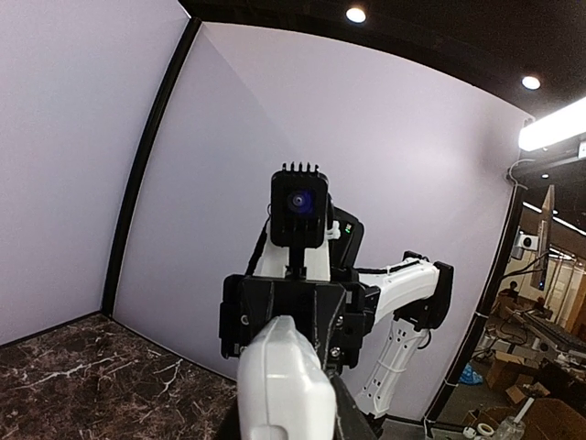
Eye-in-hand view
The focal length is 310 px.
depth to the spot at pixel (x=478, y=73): 88.1 inches
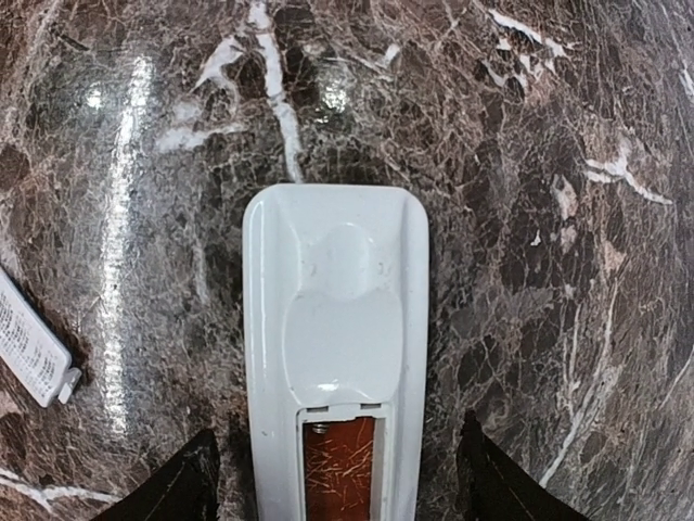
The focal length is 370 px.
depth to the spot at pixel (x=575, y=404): 4.8 inches
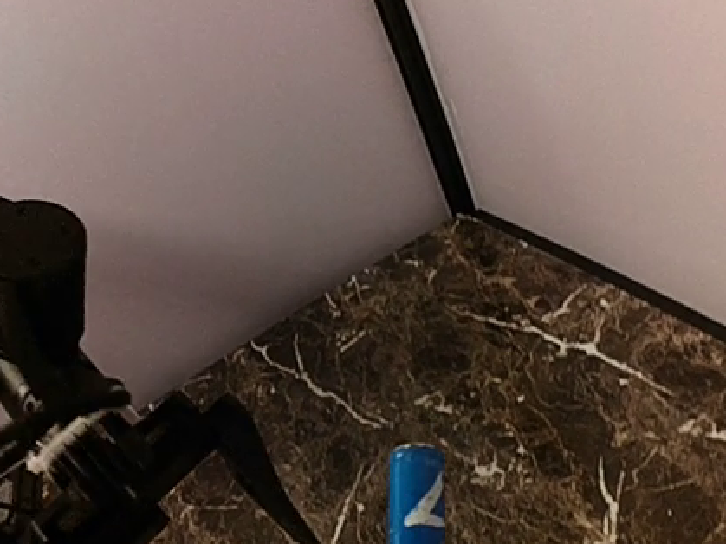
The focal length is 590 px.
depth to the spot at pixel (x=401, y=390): 23.0 inches
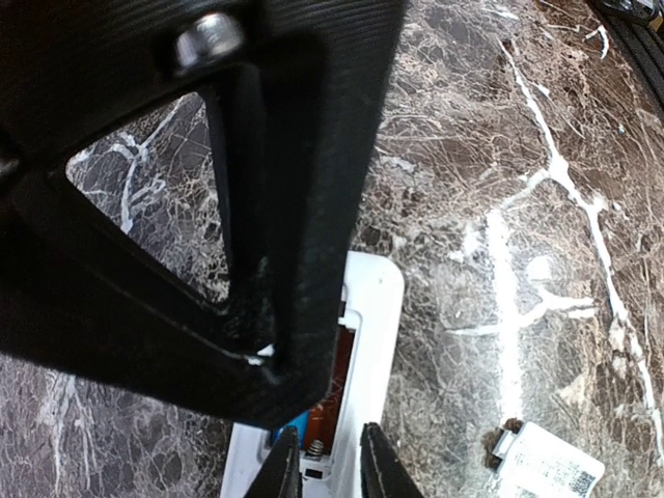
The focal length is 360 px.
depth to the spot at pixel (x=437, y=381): 4.8 inches
